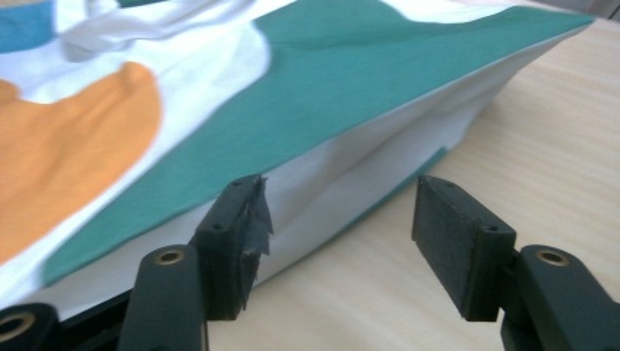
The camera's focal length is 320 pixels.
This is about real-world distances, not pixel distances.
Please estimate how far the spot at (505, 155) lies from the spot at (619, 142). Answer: 8.9cm
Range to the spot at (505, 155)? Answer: 22.9cm
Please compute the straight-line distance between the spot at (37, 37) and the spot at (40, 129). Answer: 14.6cm
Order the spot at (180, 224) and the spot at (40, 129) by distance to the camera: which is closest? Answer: the spot at (180, 224)
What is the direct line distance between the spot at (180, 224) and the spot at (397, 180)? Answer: 13.5cm
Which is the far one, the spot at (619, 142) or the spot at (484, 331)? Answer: the spot at (619, 142)
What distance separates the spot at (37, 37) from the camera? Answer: 31.1cm
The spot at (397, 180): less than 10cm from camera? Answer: no
